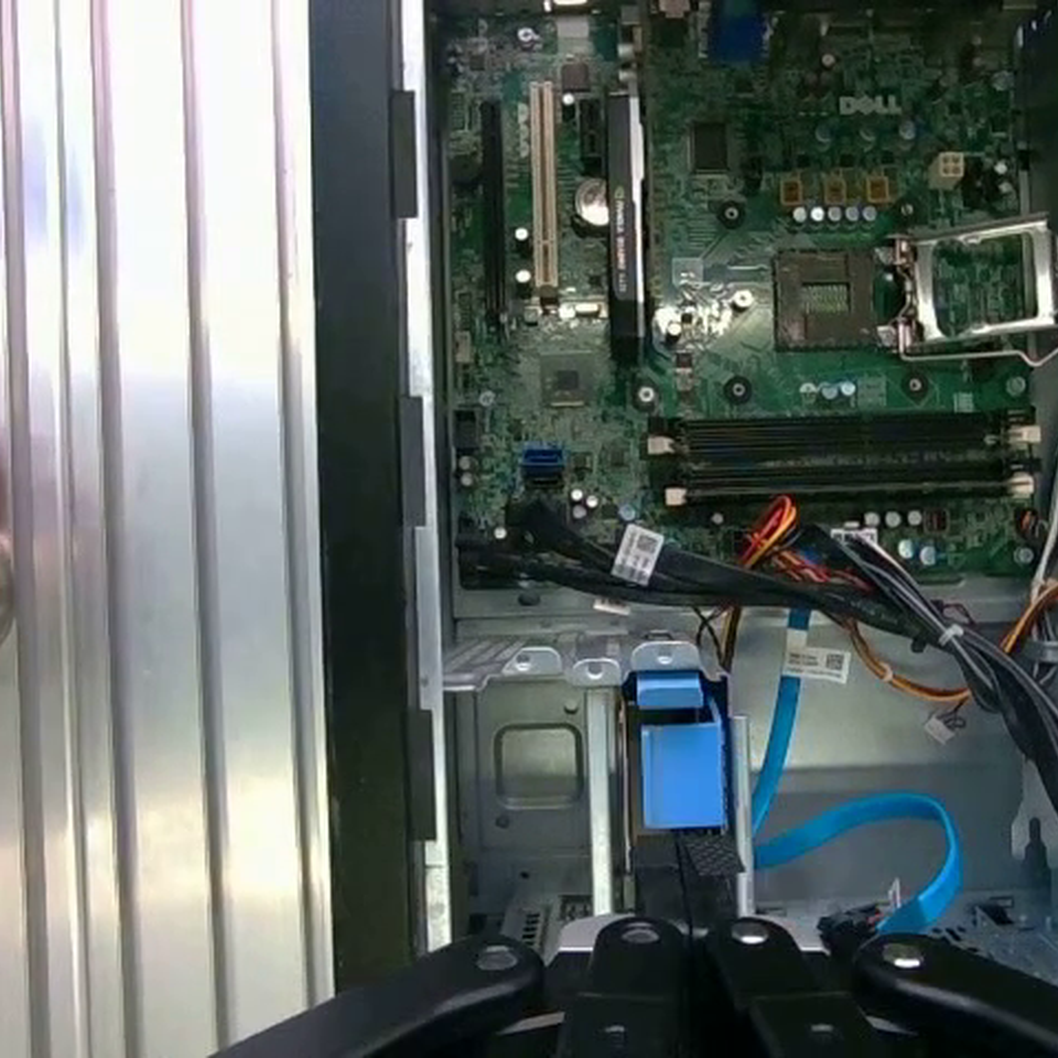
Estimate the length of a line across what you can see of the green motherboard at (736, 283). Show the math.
Actual size: about 20.7 cm
Endpoints: (731, 43), (743, 528)
Apparent size = sqrt((743 - 731)^2 + (528 - 43)^2) = 485 px
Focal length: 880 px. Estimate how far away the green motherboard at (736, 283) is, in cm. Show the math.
Distance from the camera = focal length * actual size / apparent size = 880 * 20.7 / 485 = 37.6 cm
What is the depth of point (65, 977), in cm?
37.6
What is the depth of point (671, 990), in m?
0.10
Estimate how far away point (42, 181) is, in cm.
38.1
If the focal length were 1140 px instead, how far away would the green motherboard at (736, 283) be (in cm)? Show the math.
Distance from the camera = focal length * actual size / apparent size = 1140 * 20.7 / 485 = 48.7 cm
